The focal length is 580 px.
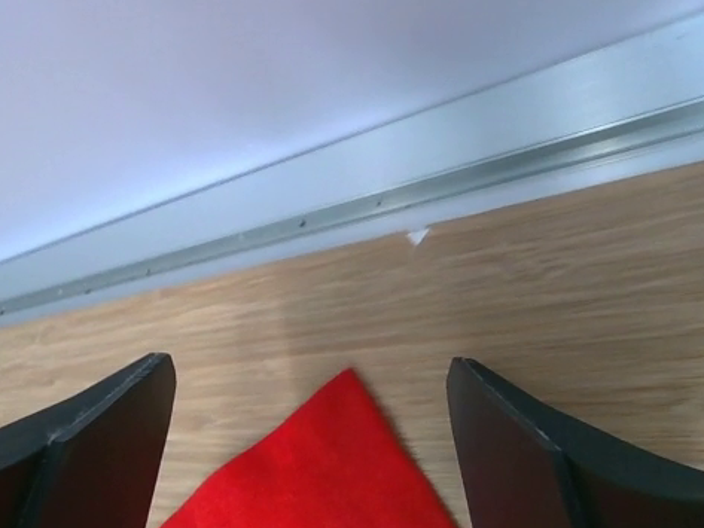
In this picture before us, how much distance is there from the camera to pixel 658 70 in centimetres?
13.1

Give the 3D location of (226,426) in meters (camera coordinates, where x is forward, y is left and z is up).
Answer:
(0.195, 0.043, -0.056)

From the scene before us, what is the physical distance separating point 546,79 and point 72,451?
5.11 inches

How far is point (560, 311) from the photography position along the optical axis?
0.140 meters

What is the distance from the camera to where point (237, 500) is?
0.188 m

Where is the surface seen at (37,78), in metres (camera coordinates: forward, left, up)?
(0.160, 0.088, 0.052)

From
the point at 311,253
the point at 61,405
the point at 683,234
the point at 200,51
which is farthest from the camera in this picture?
the point at 311,253

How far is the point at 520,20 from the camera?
0.456 ft

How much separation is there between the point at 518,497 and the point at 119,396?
74 millimetres

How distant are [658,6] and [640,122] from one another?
0.024m

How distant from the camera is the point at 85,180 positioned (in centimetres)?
22.1

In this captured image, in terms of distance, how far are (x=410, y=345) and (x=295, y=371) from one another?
0.041 metres

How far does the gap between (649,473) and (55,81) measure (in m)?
0.168

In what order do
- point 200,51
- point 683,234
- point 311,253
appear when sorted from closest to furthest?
point 683,234
point 200,51
point 311,253

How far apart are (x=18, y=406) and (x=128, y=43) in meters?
0.203

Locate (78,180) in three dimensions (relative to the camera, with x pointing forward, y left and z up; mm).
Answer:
(221, 106, 32)

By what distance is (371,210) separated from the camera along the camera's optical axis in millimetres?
178

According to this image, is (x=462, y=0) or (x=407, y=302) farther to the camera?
(x=407, y=302)

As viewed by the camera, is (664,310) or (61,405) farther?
(664,310)

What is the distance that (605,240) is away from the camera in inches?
5.37

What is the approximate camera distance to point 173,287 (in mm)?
214

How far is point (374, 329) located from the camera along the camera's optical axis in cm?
16.7

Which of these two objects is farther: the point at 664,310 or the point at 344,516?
the point at 344,516
